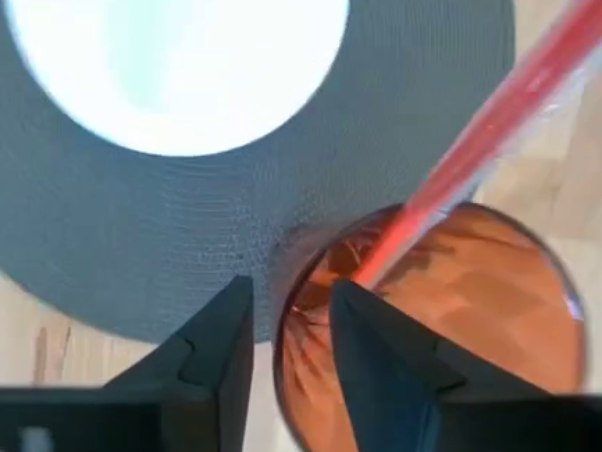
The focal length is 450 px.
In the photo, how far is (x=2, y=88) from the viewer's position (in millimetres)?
248

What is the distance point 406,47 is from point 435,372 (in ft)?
0.877

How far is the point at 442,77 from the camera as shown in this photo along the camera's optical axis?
297 millimetres

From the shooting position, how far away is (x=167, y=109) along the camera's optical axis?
0.260 meters

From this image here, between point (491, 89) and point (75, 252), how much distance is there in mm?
280

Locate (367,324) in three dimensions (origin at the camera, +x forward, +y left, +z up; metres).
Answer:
(0.082, -0.012, -0.018)

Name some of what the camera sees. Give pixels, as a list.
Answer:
- red straw (501, 113)
- red tumbler (459, 327)

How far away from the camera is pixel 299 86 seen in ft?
0.894

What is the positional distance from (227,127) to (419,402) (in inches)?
8.88

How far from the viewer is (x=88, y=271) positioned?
258 mm

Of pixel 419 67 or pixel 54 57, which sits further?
pixel 419 67

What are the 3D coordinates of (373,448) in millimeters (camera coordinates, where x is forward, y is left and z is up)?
(81, -13, -39)

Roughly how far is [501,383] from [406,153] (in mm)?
241

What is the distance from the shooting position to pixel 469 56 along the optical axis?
30.1 cm

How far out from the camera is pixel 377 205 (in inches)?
11.39

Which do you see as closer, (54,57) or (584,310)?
(54,57)

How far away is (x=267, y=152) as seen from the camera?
27.6 centimetres

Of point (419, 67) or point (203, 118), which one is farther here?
point (419, 67)
